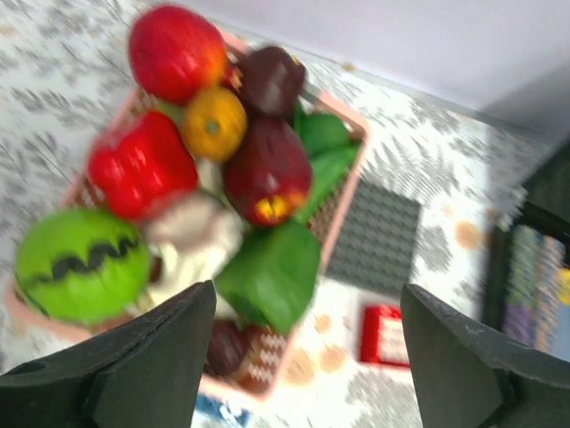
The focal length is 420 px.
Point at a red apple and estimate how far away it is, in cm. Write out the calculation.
Position in the image: (179, 59)
Edge pixels: (134, 78), (214, 26)
Size in the image = sqrt((214 - 134)^2 + (78 - 26)^2) = 95 px
True size ≈ 7.1 cm
Depth = focal length * true size / size in the image = 420 * 7.1 / 95 = 31.4 cm
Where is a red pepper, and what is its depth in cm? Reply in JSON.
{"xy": [140, 164], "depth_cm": 26.6}
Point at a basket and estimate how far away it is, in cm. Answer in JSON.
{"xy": [247, 392], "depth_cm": 33.3}
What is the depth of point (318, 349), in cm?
44.7
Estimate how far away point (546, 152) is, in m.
0.658
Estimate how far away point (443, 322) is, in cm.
10.3
